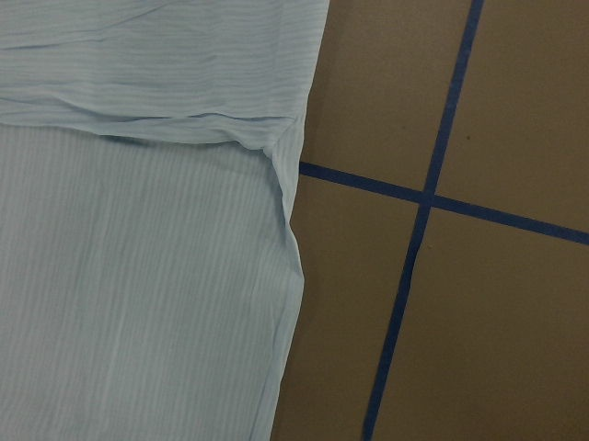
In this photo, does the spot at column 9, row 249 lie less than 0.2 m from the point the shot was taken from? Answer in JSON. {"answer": false}
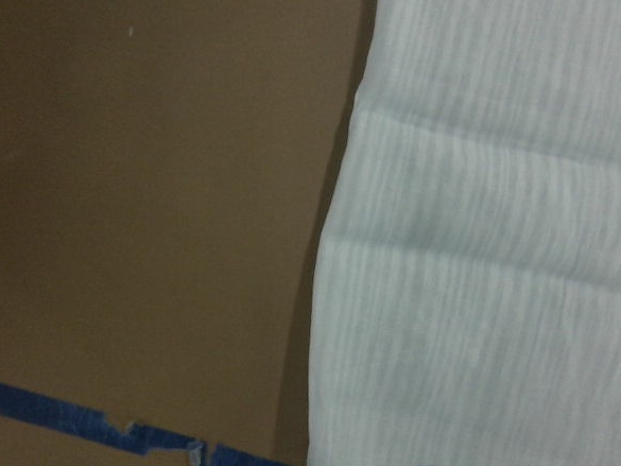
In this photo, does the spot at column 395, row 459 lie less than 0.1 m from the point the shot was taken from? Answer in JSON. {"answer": false}
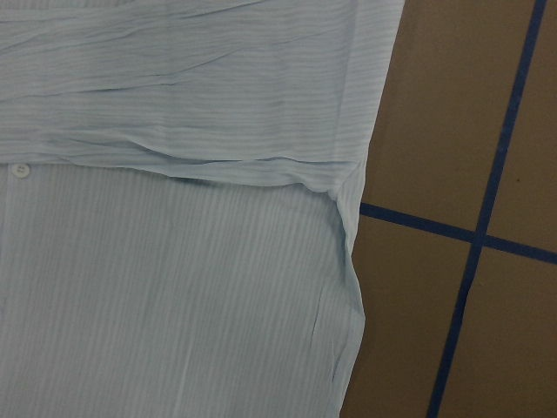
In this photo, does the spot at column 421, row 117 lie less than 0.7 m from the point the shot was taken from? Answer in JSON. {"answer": true}
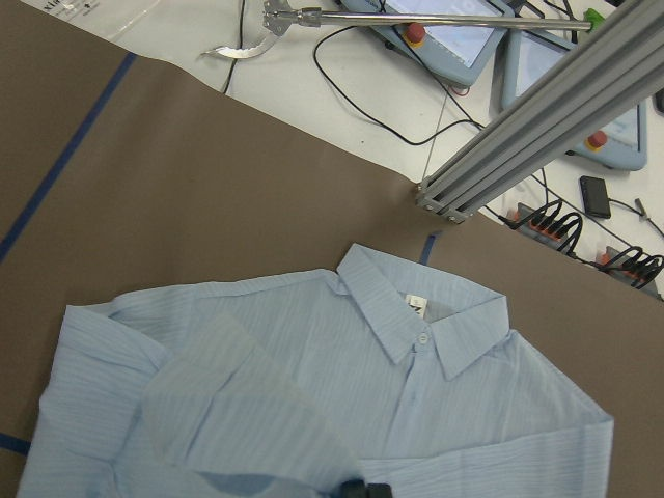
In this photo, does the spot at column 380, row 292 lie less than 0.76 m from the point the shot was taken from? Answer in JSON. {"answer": true}
